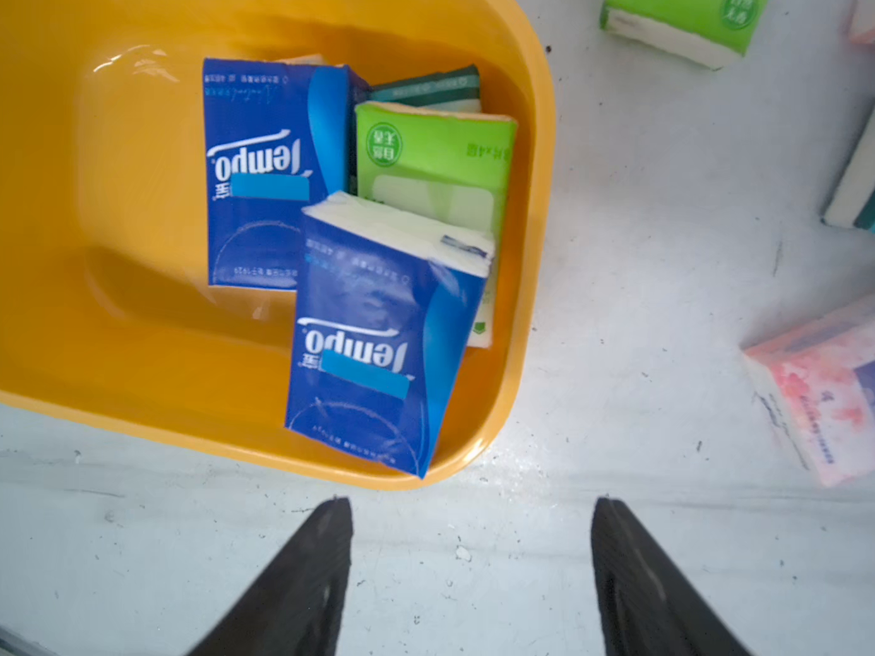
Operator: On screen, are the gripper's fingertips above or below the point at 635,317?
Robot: below
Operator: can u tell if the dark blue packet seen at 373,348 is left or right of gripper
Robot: left
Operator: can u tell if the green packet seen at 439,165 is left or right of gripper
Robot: left
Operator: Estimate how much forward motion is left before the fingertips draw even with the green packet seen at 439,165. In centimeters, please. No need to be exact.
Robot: 7 centimeters
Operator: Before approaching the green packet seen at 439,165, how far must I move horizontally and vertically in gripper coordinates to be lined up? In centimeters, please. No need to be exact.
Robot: 1 centimeter left, 6 centimeters up
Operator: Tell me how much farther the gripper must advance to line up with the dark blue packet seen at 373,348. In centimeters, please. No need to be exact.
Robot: 4 centimeters
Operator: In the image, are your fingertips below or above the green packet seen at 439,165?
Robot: below
